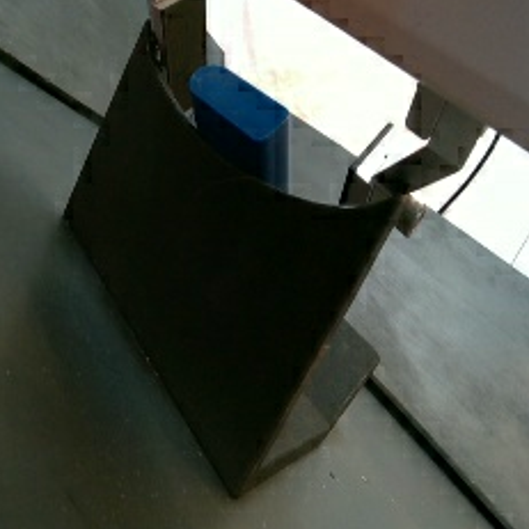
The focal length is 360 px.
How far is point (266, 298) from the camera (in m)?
0.104
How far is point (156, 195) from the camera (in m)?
0.133
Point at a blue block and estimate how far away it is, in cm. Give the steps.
Location: (248, 127)
Edge pixels: (191, 90), (288, 154)
Size in pixels = √((288 - 191)² + (154 - 90)²) = 116 px
True size ≈ 3.8 cm
Distance = focal length × true size / size in pixels = 360 × 3.8 / 116 = 11.8 cm
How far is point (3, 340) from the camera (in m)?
0.088
